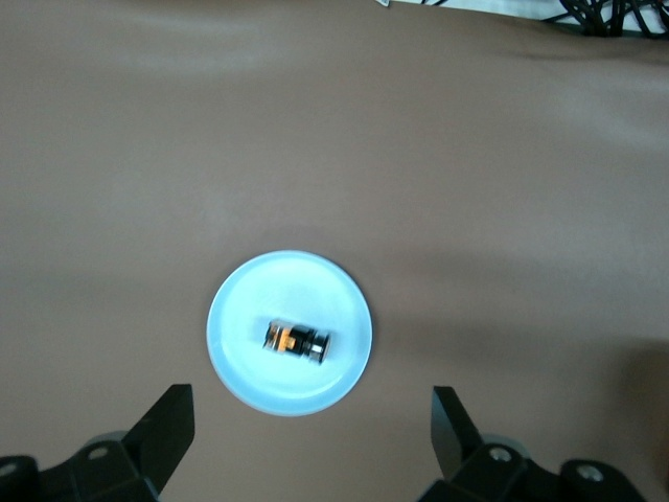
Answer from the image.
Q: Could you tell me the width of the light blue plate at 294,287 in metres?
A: roughly 0.188 m
